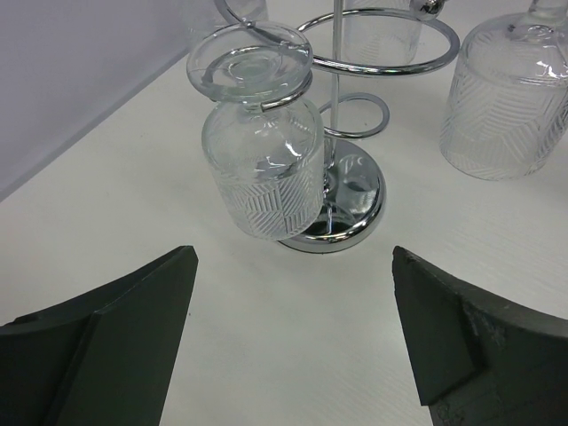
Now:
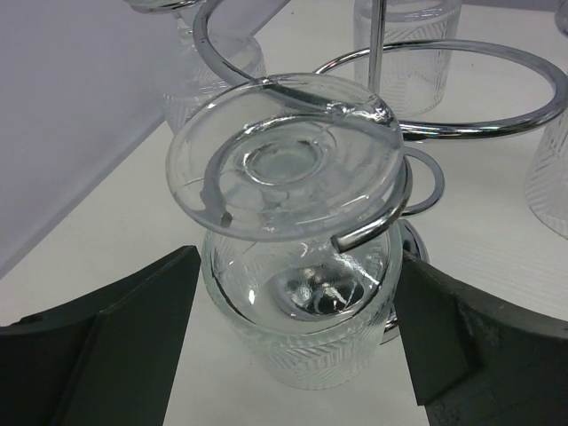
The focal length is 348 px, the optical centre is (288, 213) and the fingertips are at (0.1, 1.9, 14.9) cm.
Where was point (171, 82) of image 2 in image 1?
[195, 18]
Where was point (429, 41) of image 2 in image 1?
[383, 9]
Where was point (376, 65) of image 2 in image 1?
[338, 23]
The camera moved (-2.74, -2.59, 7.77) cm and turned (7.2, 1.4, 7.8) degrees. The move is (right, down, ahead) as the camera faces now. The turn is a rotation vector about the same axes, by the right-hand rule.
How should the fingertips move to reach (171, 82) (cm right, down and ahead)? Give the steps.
Same point in image 1: (195, 18)
Lens distortion: small
Without the rotation = (195, 18) rotated by (-7.2, -1.4, -7.8) degrees = (170, 85)
Shift in y = 85 - 82 = 3 px, too small to triangulate
Estimated depth: about 18.1 cm
Right of the camera = (x - centre x) * depth / focal length = (171 - 288) * 18.1 / 348 = -6.1 cm
Down from the camera = (y - centre y) * depth / focal length = (82 - 213) * 18.1 / 348 = -6.8 cm
From the fingertips = (right, down, depth) - fingertips = (-6.1, -6.8, 18.1) - (0.1, 1.9, 14.9) = (-6.2, -8.7, 3.2) cm
Between the fingers? no
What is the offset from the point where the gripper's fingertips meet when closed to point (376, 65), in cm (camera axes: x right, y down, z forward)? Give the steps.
Same point in image 1: (338, 23)
Lens distortion: small
Without the rotation = (338, 23) rotated by (-7.2, -1.4, -7.8) degrees = (305, 73)
Shift in x = 305 - 376 = -71 px
Pixels from centre = 305 - 288 = 17 px
Depth = (focal length * move right - pixels from centre * move ahead) / shift = (348 * (-2.74) - 17 * 7.77) / (-71) = (-953.52 - 132.09) / (-71) = -1085.61 / (-71) = 15.3 cm
Right of the camera = (x - centre x) * depth / focal length = (376 - 288) * 15.3 / 348 = 3.9 cm
Down from the camera = (y - centre y) * depth / focal length = (65 - 213) * 15.3 / 348 = -6.5 cm
From the fingertips = (right, down, depth) - fingertips = (3.9, -6.5, 15.3) - (0.1, 1.9, 14.9) = (3.8, -8.4, 0.4) cm
Between the fingers? no
